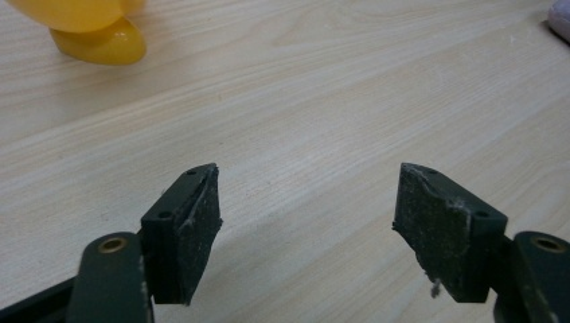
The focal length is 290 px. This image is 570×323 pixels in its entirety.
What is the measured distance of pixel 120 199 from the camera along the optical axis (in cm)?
12.9

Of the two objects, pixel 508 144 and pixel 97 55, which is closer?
pixel 97 55

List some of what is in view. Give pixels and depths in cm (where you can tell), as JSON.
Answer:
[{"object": "soap", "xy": [561, 18]}, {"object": "bowl", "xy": [94, 32], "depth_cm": 14.9}]

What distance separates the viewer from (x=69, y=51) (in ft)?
0.521

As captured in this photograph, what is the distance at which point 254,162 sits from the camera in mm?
153

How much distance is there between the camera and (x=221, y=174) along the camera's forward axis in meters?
0.145

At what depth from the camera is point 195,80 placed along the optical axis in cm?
17.4

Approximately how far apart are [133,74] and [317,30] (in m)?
0.135

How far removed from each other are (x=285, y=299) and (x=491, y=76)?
240mm

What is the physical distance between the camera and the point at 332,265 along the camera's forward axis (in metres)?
0.133

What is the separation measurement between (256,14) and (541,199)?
0.227 meters

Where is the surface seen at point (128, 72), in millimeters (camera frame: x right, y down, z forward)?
(-90, -52, 167)

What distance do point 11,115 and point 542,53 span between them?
404 mm

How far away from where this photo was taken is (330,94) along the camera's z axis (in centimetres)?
18.9

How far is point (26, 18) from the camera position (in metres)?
0.172

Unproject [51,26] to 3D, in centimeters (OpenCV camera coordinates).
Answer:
(-10.6, -6.2, 13.1)

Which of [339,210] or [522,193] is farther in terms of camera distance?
[522,193]
